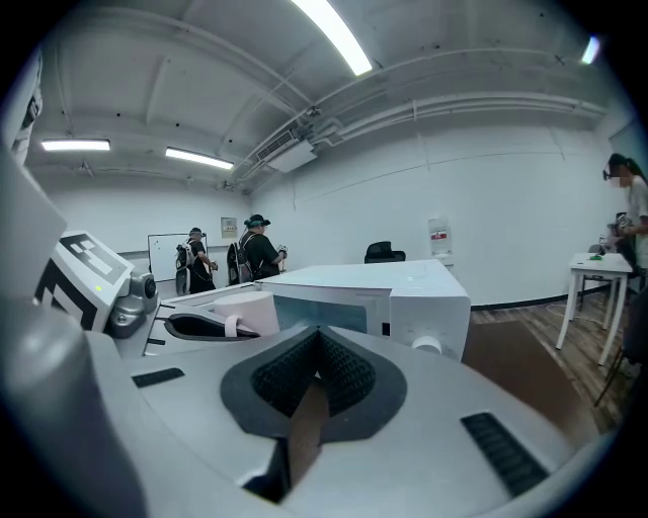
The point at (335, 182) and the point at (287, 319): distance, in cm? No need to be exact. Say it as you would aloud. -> two hundred seventy-two centimetres
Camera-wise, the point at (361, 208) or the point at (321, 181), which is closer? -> the point at (361, 208)
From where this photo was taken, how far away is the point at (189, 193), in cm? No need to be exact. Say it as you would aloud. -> two hundred eighty-three centimetres
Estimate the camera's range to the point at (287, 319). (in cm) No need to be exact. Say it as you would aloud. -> forty-seven centimetres
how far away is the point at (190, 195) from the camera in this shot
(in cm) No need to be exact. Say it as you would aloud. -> two hundred eighty-five centimetres
